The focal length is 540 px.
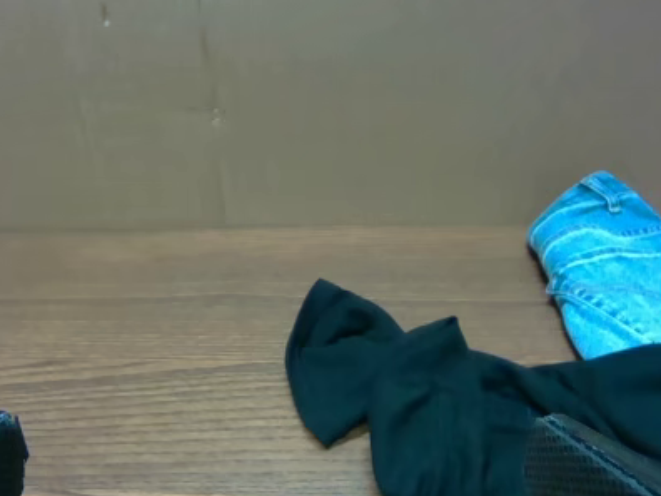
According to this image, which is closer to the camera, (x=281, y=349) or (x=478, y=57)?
(x=281, y=349)

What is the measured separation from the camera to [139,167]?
0.60m

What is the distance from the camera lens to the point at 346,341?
413mm

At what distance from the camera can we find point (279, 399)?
0.37 m

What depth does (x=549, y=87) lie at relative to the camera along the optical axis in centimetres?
57.2

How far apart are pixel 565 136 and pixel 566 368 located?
0.32m

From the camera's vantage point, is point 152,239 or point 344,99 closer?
point 344,99

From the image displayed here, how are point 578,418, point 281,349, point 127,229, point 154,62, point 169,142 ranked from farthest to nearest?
1. point 127,229
2. point 169,142
3. point 154,62
4. point 281,349
5. point 578,418

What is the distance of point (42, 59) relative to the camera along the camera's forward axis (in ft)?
1.79

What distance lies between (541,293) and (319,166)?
0.854 feet

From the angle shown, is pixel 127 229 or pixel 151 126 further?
pixel 127 229

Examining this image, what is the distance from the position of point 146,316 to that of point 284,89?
0.899 feet

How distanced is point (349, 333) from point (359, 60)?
289 mm

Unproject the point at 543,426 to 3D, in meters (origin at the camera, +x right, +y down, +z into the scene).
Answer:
(0.036, 0.030, 0.095)

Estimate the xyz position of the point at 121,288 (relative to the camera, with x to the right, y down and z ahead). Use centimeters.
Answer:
(-20.5, 3.9, 51.0)

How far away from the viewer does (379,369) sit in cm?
35.6

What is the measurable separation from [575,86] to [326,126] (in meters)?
0.25

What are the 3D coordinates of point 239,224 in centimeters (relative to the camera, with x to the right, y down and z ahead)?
(-10.9, -2.8, 63.8)

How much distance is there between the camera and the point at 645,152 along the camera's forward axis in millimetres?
605

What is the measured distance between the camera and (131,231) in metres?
0.64

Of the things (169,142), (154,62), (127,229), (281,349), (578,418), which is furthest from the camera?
(127,229)

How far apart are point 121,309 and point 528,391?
338 mm

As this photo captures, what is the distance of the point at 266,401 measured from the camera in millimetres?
372
